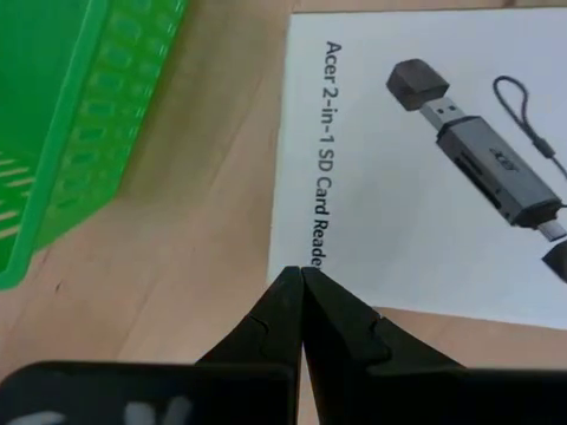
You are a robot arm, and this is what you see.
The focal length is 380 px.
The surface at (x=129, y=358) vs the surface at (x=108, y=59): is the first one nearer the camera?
no
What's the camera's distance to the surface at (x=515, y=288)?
4.4 in
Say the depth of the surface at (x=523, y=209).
4.3 in
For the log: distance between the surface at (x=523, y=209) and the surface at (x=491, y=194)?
0.4 in
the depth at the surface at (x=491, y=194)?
4.3 in
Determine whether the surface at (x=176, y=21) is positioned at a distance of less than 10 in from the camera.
yes
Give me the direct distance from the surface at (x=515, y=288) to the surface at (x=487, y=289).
0.3 in
